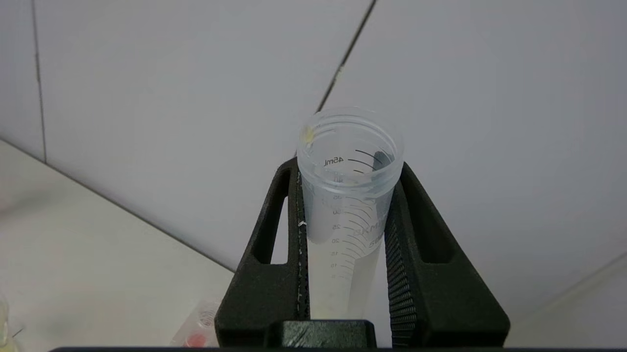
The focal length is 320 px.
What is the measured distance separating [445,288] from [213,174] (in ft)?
1.391

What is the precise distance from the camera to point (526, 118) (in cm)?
32.5

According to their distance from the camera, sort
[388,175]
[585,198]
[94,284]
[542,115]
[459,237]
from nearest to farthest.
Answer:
[388,175]
[542,115]
[585,198]
[459,237]
[94,284]

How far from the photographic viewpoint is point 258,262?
112mm

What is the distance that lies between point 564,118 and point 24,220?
0.715 metres

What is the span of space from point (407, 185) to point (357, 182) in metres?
0.030

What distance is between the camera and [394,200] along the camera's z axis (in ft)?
0.459

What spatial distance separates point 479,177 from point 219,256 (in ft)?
1.423

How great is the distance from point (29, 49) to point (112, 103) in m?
0.136

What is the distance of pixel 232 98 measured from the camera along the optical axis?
404 mm

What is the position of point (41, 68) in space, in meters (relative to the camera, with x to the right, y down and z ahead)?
(-0.403, -0.164, 0.464)

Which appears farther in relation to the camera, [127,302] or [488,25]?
[127,302]

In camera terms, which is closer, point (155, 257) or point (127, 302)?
point (127, 302)

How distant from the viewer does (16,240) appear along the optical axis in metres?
0.450

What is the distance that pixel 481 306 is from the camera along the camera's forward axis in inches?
3.68

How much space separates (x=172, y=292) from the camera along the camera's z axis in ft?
1.598

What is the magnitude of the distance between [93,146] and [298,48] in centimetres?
39.1

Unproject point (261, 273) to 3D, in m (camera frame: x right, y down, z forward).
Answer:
(-0.018, 0.031, 0.108)

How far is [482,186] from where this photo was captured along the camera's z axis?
376mm

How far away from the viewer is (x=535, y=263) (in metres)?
0.411

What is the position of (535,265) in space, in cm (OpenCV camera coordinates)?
(28.6, 11.1, 41.2)

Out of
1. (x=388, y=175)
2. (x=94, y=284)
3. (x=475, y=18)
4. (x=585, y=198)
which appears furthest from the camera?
(x=94, y=284)

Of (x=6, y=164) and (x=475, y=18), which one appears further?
(x=6, y=164)
